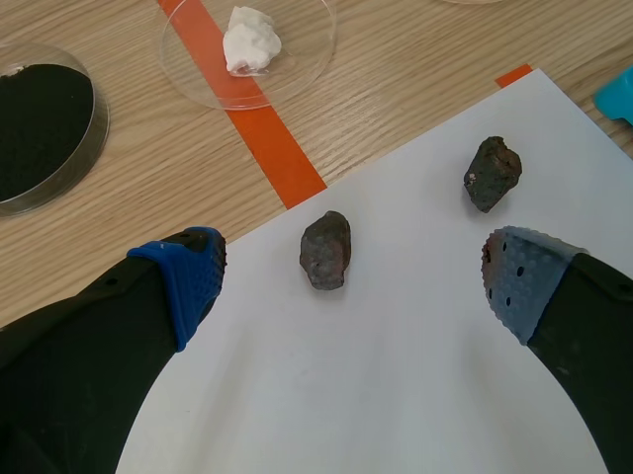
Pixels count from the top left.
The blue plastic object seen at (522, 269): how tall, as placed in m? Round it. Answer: 0.07
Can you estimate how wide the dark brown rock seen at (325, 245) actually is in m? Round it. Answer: 0.02
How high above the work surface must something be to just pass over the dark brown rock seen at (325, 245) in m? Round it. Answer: 0.02
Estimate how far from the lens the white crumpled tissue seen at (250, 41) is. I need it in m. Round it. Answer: 0.18
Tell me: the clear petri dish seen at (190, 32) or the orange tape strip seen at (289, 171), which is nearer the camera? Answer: orange tape strip
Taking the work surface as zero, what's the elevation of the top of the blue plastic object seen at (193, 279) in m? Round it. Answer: 0.07
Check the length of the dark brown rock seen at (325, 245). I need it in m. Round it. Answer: 0.03
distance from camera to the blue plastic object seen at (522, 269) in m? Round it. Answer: 0.10
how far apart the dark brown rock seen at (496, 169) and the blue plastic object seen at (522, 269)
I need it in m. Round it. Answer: 0.06
